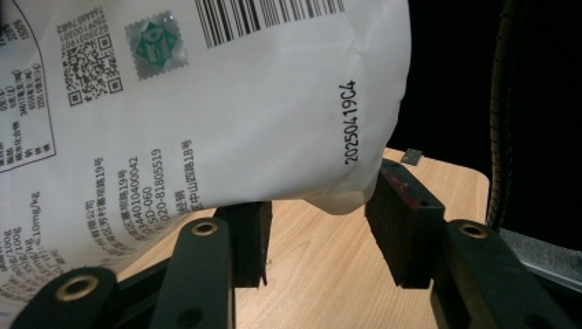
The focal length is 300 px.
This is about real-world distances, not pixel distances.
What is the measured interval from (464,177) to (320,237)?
212mm

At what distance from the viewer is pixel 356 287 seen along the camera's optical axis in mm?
226

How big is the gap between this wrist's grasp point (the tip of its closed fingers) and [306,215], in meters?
0.191

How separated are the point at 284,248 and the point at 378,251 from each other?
8.1 centimetres

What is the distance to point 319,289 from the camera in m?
0.223

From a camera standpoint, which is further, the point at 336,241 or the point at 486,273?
the point at 336,241

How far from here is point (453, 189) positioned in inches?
13.39

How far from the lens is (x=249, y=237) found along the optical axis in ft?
0.238

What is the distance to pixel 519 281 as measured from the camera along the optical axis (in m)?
0.052

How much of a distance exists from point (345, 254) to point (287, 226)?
0.198 feet

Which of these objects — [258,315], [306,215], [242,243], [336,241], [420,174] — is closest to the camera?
[242,243]

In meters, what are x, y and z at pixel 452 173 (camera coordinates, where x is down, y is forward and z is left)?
(0.011, 0.371, -0.201)

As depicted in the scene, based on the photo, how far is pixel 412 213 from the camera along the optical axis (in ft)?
0.231

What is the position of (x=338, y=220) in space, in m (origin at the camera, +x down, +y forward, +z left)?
(0.055, 0.294, -0.046)

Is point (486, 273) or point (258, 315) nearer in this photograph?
point (486, 273)

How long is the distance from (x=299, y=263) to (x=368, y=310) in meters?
0.063

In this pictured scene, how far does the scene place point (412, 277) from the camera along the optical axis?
7.6cm

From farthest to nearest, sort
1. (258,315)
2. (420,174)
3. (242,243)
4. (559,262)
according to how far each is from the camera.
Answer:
(559,262) → (420,174) → (258,315) → (242,243)

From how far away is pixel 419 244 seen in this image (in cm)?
7.3

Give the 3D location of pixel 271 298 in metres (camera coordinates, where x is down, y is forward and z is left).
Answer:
(0.097, 0.217, 0.015)

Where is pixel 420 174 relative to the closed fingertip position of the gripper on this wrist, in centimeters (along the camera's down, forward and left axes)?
(0.5, 25.5, -15.1)

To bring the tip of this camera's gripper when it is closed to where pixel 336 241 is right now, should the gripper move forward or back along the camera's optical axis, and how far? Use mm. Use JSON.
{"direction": "forward", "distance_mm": 155}

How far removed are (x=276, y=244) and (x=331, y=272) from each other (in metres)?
0.054

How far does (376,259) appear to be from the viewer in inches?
9.83

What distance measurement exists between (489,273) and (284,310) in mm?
180

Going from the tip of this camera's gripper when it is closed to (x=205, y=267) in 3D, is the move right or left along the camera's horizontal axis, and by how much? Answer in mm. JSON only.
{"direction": "left", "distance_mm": 26}

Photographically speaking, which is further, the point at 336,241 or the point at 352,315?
the point at 336,241
